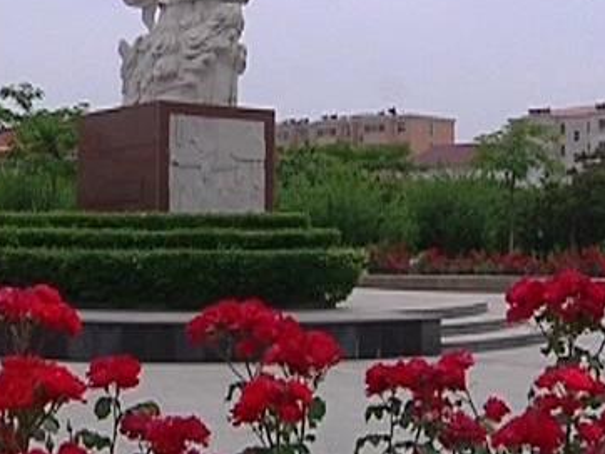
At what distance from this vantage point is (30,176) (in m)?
16.6

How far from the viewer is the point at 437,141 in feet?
258

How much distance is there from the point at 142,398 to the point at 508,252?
1646 cm

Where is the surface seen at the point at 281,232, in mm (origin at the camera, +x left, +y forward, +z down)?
(164, 9430, 44)

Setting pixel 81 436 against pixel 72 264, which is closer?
pixel 81 436

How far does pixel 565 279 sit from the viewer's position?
2.99 metres

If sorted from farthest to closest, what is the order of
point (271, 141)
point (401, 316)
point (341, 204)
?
point (341, 204)
point (271, 141)
point (401, 316)

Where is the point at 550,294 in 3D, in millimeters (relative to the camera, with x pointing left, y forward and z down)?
(-595, 2967, 161)

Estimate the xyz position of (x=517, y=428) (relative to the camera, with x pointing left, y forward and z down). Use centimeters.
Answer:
(-45, 264, 43)

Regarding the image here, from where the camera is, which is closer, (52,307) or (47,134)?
(52,307)

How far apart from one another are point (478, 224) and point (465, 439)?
19906 mm

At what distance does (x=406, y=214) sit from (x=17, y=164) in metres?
8.09

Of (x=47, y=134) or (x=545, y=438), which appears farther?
(x=47, y=134)

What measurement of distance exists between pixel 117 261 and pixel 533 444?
6704mm

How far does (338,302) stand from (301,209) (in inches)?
395

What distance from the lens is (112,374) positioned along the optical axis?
258cm

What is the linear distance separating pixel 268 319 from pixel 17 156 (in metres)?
24.6

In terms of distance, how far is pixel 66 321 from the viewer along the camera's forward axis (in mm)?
2687

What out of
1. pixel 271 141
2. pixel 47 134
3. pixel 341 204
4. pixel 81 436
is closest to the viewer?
pixel 81 436

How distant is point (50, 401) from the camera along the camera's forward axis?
235 centimetres

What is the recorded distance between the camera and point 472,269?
57.9ft

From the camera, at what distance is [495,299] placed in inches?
557

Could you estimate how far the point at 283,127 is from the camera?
68.5 meters
